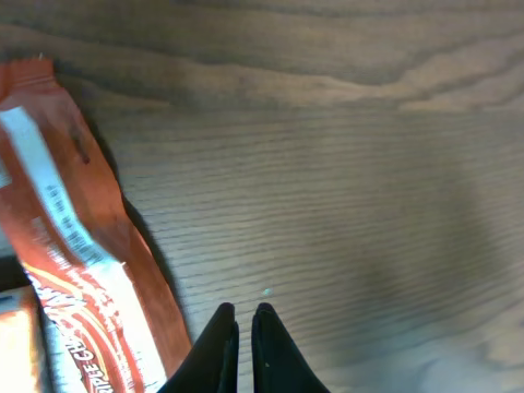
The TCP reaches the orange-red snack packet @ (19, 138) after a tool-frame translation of 3.2 inches to the left, 1.4 inches up and 2.2 inches forward.
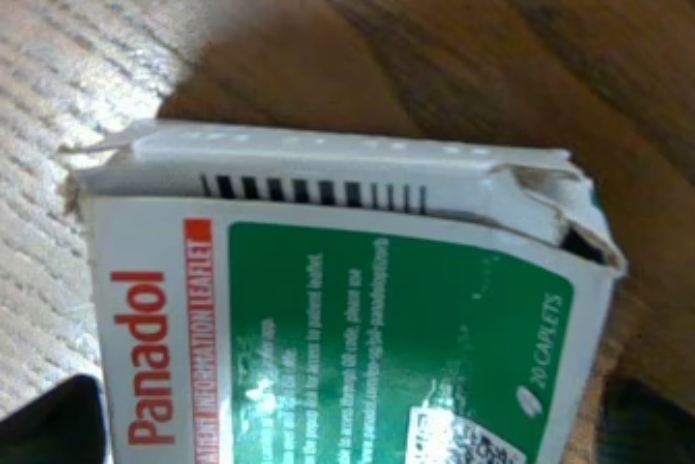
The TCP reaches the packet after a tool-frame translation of 0.1 inches to the right, 1.4 inches up and 0.7 inches back.
